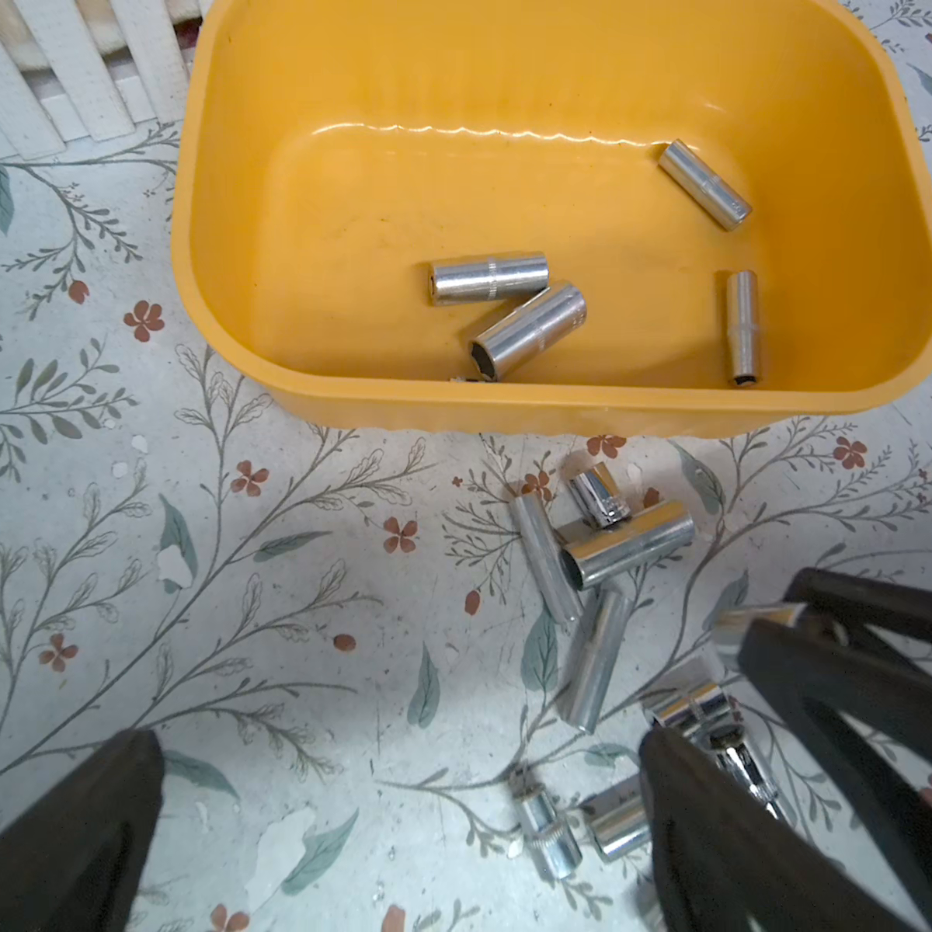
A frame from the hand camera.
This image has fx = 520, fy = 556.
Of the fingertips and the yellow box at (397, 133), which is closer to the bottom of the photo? the fingertips
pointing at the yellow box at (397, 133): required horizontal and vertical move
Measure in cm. 0.8 centimetres to the left; 10.5 centimetres up
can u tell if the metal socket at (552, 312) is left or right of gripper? right
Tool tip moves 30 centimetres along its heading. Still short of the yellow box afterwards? no
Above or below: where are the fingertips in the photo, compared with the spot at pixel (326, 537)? below
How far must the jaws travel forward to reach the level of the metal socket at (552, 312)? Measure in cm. about 15.1 centimetres
